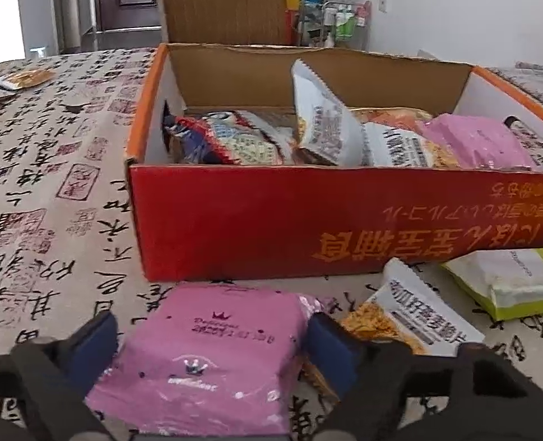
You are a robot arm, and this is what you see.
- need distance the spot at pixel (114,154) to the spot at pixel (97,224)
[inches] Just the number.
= 3.6
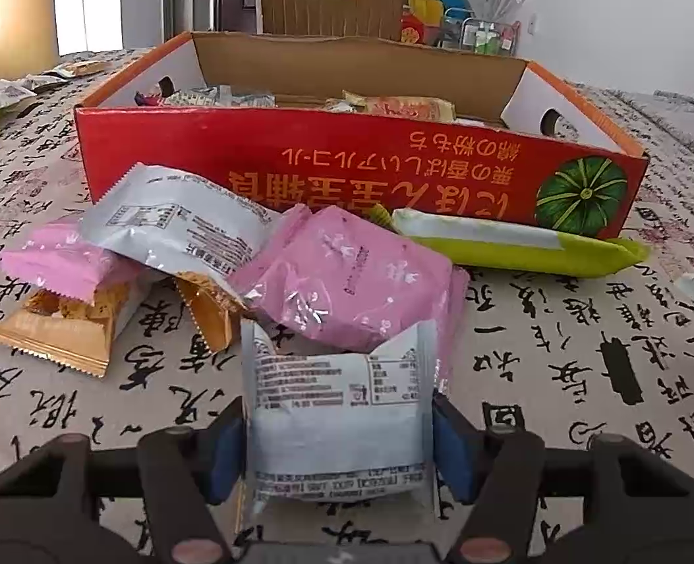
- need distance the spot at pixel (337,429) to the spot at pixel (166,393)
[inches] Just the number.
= 3.2
